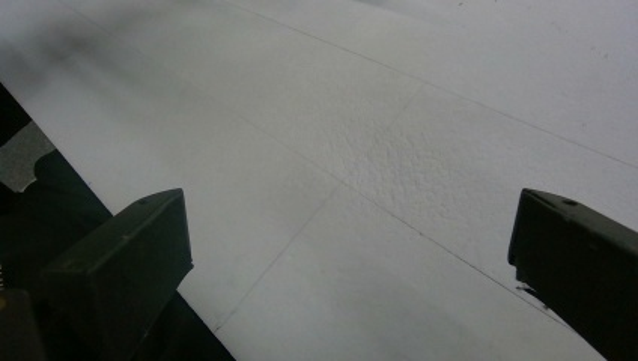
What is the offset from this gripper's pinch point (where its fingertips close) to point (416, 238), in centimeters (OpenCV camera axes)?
(4.3, 2.5, 6.3)

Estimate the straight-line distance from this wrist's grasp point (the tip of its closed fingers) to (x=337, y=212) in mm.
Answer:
80

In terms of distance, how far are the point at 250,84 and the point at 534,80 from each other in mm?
197

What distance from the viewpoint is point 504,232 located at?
0.17m

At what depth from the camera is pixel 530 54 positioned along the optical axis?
0.22 m

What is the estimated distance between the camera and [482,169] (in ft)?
0.61

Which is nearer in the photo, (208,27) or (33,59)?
(208,27)

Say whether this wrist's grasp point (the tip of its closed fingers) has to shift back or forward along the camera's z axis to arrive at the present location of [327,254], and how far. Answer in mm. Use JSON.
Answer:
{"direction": "forward", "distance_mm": 69}

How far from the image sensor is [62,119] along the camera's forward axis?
283 mm

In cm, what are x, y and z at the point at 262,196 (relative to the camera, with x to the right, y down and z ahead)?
(-3.5, 1.0, 20.7)

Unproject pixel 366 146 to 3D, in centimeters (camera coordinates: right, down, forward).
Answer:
(3.0, -2.1, 20.8)

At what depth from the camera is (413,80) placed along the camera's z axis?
22.5cm

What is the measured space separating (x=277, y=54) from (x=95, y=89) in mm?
172

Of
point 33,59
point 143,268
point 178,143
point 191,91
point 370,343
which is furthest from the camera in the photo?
point 33,59

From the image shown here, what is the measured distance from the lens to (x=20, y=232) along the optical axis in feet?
1.04

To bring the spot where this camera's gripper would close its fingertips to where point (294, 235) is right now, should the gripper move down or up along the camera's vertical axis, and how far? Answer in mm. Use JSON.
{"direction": "down", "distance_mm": 26}

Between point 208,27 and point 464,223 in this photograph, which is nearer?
point 464,223

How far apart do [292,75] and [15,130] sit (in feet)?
4.54

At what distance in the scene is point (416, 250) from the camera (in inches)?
6.79

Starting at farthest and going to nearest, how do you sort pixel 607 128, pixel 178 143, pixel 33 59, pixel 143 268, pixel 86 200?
pixel 33 59 > pixel 86 200 > pixel 178 143 > pixel 607 128 > pixel 143 268

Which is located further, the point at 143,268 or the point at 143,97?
the point at 143,97

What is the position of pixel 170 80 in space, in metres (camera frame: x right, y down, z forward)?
(-0.126, -0.085, 0.278)

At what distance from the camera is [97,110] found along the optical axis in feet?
0.92

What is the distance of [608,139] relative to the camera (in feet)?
0.59

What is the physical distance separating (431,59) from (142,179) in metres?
0.22

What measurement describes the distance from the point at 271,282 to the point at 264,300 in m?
0.01

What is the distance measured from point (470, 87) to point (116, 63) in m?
0.31
